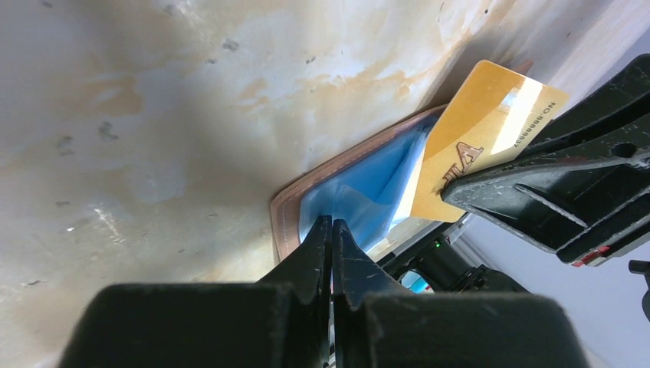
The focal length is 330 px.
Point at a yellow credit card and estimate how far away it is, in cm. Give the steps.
Position in the image: (504, 106)
Edge pixels: (413, 199), (528, 77)
Span in pixels = √((528 − 413)² + (199 − 77)²) = 168 px
Real span ≈ 7.6 cm
Distance = focal length × real span / span in pixels = 330 × 7.6 / 168 = 14.9 cm
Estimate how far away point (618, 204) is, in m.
0.16
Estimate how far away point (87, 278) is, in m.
0.09
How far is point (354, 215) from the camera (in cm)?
15.6
